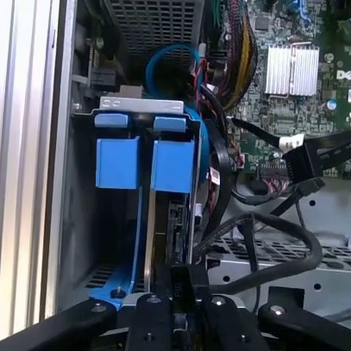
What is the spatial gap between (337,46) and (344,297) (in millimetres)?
213

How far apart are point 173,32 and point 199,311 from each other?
165mm

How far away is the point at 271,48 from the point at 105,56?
16.9cm

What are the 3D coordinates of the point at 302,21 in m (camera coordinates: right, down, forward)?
(0.113, -0.137, 0.310)

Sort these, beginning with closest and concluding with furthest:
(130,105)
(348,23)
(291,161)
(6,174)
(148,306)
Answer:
1. (148,306)
2. (291,161)
3. (130,105)
4. (348,23)
5. (6,174)

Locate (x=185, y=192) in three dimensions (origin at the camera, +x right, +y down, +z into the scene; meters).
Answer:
(0.005, 0.009, 0.180)

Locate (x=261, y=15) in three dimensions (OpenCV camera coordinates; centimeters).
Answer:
(7.7, -14.4, 31.0)

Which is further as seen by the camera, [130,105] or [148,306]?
[130,105]

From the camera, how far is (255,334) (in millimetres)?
92

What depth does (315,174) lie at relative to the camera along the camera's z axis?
137 mm

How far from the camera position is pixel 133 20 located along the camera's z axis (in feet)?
0.64

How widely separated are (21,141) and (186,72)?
0.613ft

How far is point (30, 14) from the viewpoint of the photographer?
33.3cm

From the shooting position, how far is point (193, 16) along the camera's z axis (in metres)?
0.19

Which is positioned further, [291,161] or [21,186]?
[21,186]

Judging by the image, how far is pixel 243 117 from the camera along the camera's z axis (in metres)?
0.31

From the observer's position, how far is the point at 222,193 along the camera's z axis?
8.40 inches

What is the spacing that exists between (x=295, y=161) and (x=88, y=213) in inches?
5.51

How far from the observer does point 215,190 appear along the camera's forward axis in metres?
0.23

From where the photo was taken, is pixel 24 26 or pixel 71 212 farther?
pixel 24 26

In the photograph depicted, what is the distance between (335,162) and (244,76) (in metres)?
0.11

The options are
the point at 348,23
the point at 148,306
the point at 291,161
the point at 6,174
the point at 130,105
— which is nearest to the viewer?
the point at 148,306

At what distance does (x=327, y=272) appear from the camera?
235 millimetres
